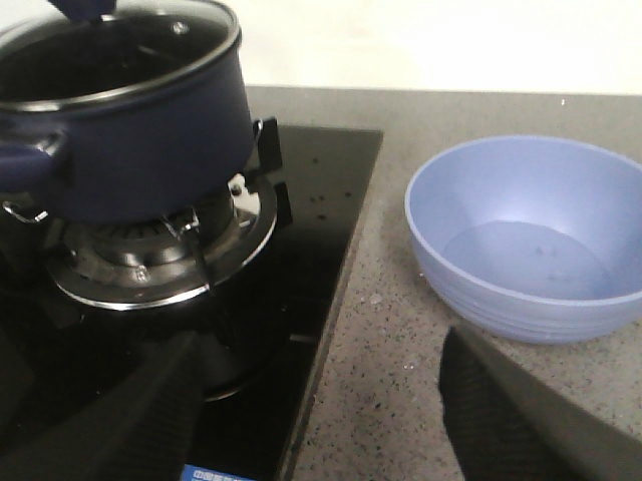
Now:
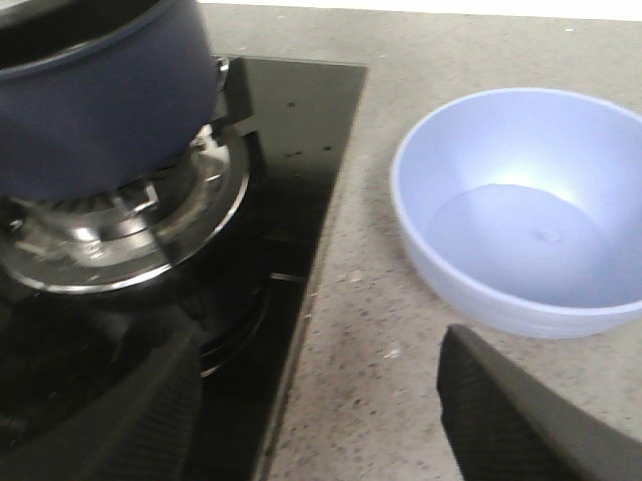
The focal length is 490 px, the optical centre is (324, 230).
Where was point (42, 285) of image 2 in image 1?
[93, 302]
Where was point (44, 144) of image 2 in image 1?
[117, 167]
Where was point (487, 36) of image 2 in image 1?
[488, 108]
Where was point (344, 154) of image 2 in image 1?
[363, 200]
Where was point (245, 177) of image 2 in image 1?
[274, 216]
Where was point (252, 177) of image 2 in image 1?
[279, 220]
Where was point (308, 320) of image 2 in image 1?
[331, 335]
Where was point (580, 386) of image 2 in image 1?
[587, 393]
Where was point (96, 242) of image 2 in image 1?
[143, 267]
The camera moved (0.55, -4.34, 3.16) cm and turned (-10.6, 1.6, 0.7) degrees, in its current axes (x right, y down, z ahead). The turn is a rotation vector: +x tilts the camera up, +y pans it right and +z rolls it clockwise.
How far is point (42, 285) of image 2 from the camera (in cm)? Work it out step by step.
Match in image 1: (93, 302)
Lens distortion: small
With the camera's turn undone = (93, 302) rotated by (10.6, -1.6, -0.7) degrees = (79, 214)
Parallax in y = 214 − 285 = -71 px
Pixels from centre = 214 − 230 = -16 px
Depth = (focal length × move down − pixels from centre × move ahead) ÷ parallax = (490 × (-4.34) − (-16) × 3.16) ÷ (-71) = (-2126.6 − (-50.56)) ÷ (-71) = -2076.04 ÷ (-71) = 29.2 cm
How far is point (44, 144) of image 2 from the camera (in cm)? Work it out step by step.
Match in image 1: (117, 167)
Lens distortion: small
With the camera's turn undone = (117, 167) rotated by (10.6, -1.6, -0.7) degrees = (90, 73)
Parallax in y = 73 − 144 = -71 px
Pixels from centre = 73 − 230 = -157 px
Depth = (focal length × move down − pixels from centre × move ahead) ÷ parallax = (490 × (-4.34) − (-157) × 3.16) ÷ (-71) = (-2126.6 − (-496.12)) ÷ (-71) = -1630.48 ÷ (-71) = 23.0 cm
